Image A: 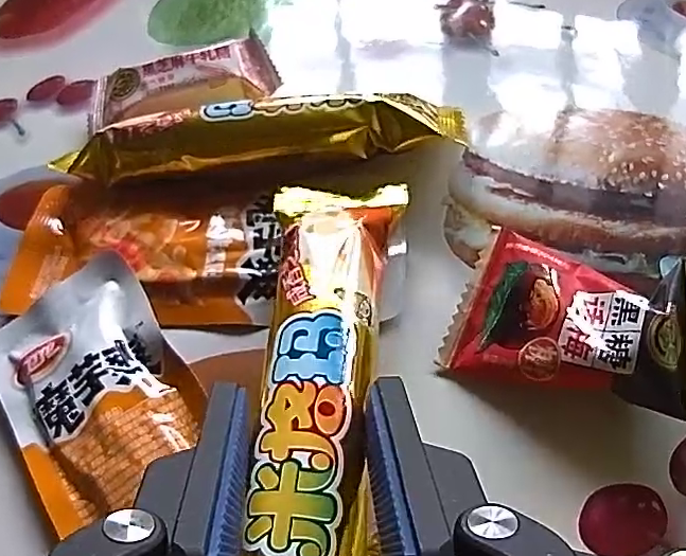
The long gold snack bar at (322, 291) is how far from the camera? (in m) Approximately 0.137 m
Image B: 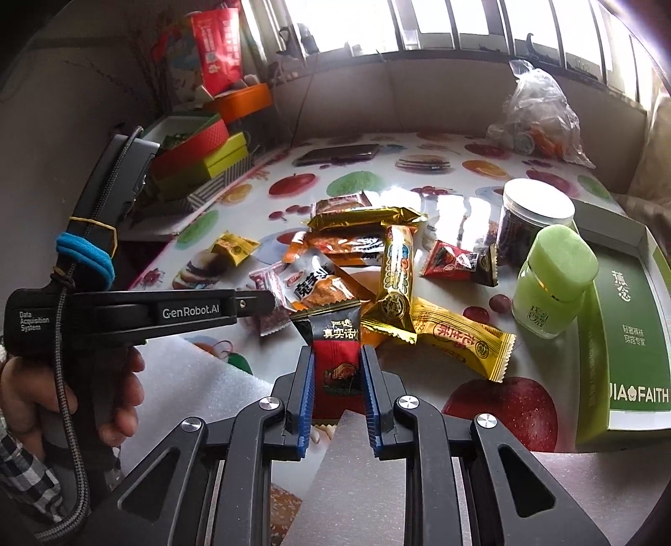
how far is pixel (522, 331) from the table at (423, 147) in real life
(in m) Approximately 0.417 m
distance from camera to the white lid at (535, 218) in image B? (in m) Approximately 0.147 m
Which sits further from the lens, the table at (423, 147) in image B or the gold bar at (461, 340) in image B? The table
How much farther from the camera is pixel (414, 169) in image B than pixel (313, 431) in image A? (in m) 0.242 m
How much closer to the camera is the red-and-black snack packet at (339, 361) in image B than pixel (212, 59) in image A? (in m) 0.107 m
